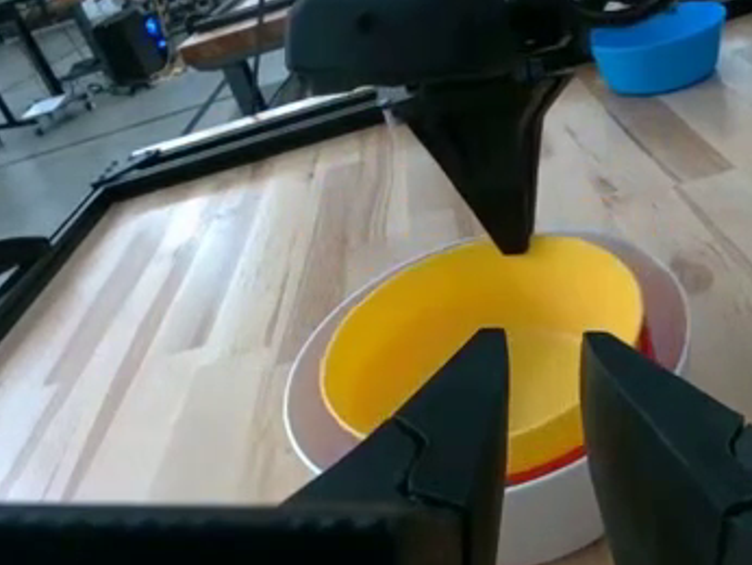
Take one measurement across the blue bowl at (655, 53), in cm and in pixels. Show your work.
Physical size ≈ 10.1 cm
Edge pixels: (599, 70), (720, 33)
Apparent size = √((720 - 599)² + (70 - 33)²) = 127 px
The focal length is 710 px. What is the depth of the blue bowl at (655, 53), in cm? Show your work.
Depth = focal length · physical size / apparent size = 710 · 10.1 / 127 = 56.5 cm
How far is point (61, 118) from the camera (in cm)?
401.5
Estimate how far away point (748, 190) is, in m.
0.421
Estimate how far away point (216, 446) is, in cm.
34.6
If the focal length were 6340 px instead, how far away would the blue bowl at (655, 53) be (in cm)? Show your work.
Depth = focal length · physical size / apparent size = 6340 · 10.1 / 127 = 504.2 cm
